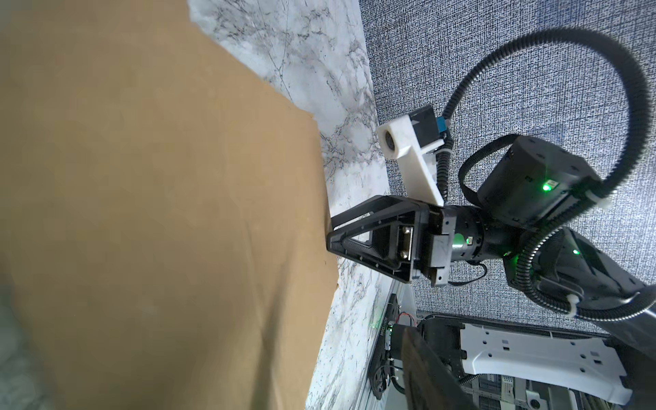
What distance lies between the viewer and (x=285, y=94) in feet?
0.775

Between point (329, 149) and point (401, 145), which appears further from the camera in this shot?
point (329, 149)

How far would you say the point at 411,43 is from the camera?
0.519m

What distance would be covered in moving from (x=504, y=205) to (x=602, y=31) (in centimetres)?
49.6

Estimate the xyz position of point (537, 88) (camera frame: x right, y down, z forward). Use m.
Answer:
(0.415, -0.233, 0.472)

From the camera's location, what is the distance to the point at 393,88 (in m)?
0.567

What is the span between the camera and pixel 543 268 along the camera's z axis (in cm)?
20.8

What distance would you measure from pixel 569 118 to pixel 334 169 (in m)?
0.517

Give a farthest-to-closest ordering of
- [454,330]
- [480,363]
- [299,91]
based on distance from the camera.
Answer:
1. [454,330]
2. [480,363]
3. [299,91]

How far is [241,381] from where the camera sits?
0.217 ft

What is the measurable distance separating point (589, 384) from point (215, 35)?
0.571 metres

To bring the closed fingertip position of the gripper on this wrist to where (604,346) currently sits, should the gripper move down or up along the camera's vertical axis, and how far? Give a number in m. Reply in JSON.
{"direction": "down", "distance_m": 0.133}

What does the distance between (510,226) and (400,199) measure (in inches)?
4.37

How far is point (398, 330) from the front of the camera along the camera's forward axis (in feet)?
1.529

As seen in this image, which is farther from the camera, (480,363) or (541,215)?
(480,363)

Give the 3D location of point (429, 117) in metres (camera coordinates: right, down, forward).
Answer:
(0.080, -0.072, 0.196)

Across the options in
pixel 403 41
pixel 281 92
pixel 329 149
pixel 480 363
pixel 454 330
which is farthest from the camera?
pixel 403 41

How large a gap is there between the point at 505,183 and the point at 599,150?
19.61 inches

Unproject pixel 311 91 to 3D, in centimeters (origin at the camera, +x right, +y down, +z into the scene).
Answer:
(-3.0, -13.6, 28.4)

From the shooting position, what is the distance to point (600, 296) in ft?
0.662

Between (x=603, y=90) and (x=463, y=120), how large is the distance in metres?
0.235

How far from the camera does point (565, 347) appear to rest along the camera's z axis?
1.109 feet

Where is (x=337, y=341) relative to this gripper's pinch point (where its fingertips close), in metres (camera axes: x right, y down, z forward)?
(0.003, 0.119, 0.217)

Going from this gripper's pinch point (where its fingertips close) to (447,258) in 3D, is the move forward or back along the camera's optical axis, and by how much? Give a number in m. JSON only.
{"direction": "forward", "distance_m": 0.087}

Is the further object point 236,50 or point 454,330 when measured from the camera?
point 454,330

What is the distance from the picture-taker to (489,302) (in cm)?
69.6

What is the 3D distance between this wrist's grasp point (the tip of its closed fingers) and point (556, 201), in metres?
0.198
